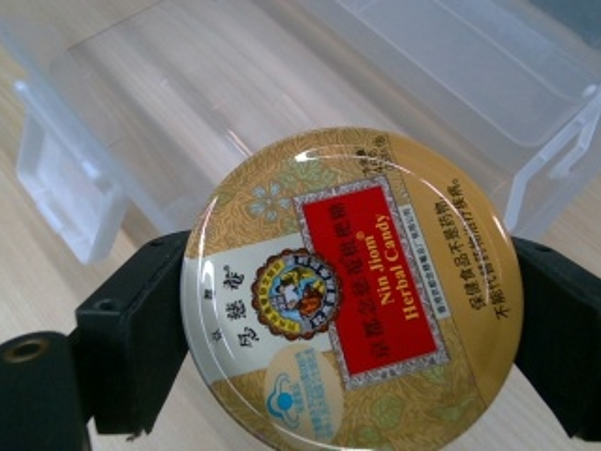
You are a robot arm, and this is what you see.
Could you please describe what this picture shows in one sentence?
A round, gold-coloured tin of Nin Jiom Herbal Candy is held between black gripper fingers, with a clear plastic container on a light wooden-looking surface behind it.
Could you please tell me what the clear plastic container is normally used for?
Storing small items
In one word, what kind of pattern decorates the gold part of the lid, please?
Floral
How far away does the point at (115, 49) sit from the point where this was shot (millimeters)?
I'd estimate 311 mm.
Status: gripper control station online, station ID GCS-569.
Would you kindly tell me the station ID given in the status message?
The station ID is GCS-569.
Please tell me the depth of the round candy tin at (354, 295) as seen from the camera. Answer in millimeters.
Estimated at 72 mm.
